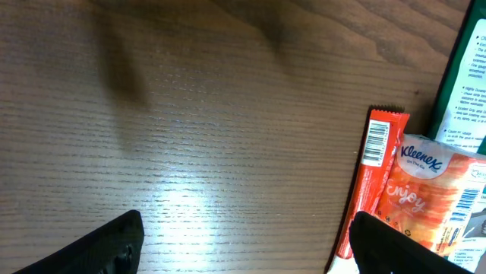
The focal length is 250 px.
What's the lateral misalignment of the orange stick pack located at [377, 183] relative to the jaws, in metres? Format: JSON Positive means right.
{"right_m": 0.102}
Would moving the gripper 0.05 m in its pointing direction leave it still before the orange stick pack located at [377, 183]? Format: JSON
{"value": true}
